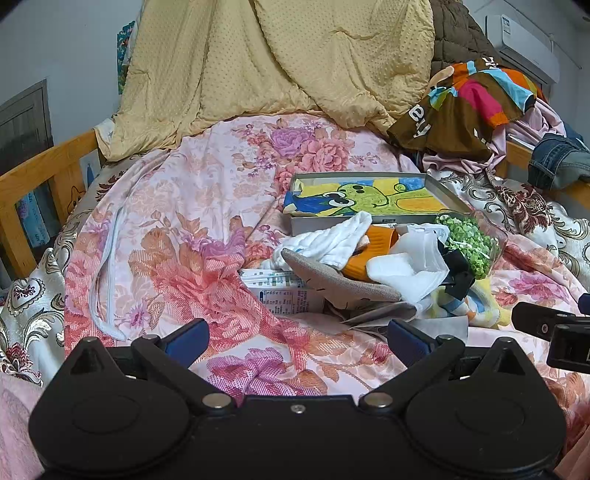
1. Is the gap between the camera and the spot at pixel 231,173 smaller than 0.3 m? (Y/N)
N
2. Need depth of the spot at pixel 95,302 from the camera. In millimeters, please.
~212 mm
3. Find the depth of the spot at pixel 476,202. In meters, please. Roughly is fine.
~0.52 m
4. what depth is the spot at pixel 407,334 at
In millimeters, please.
~115 mm
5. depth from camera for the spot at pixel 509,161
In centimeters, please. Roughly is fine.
~56 cm
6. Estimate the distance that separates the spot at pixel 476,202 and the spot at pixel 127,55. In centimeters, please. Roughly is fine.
~137 cm
